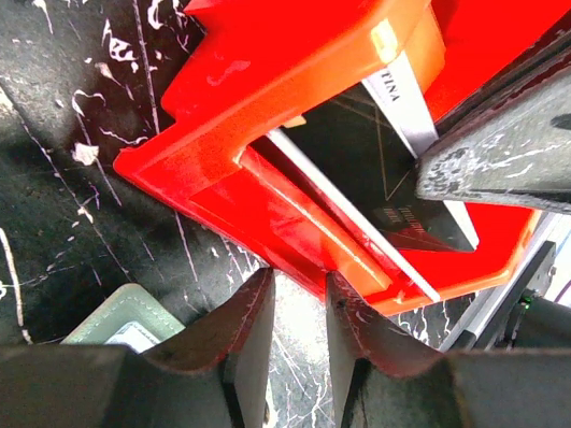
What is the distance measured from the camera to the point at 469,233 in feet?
0.429

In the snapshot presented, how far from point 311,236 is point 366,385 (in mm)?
68

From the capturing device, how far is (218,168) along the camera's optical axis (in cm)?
9.8

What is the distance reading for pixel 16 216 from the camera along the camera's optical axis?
11.1 centimetres

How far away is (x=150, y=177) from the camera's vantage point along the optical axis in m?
0.101

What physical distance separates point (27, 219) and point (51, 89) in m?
0.034

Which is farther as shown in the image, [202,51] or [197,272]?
[197,272]

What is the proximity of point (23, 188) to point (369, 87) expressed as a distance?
9.0 centimetres

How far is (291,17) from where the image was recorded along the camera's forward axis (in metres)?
0.090

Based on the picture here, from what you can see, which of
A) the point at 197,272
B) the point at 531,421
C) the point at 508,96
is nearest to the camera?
the point at 531,421

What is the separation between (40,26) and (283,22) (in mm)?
60

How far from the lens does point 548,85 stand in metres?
0.089

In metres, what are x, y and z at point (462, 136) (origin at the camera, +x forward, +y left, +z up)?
(0.099, -0.043, 0.019)

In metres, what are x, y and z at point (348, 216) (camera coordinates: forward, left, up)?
(0.120, -0.018, -0.001)

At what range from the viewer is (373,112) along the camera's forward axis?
0.097m

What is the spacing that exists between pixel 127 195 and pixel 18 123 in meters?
0.034

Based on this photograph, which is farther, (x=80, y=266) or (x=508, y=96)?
(x=80, y=266)

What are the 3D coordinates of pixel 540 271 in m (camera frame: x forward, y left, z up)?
(0.431, -0.272, -0.061)

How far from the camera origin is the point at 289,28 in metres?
0.089

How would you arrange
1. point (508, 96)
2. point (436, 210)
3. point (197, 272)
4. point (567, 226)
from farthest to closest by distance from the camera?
point (567, 226)
point (197, 272)
point (436, 210)
point (508, 96)

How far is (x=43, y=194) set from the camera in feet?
0.373

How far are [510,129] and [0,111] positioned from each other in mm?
121
